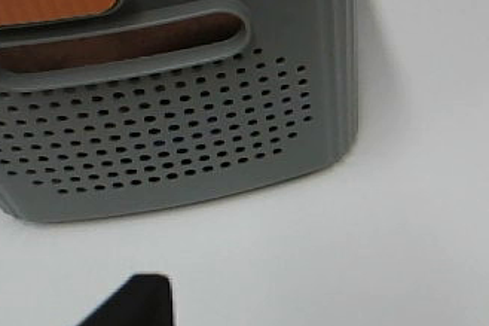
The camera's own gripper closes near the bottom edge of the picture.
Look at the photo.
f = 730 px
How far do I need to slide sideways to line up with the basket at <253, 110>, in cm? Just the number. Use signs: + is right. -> -3.9
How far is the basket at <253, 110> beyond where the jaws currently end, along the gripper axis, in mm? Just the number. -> 277
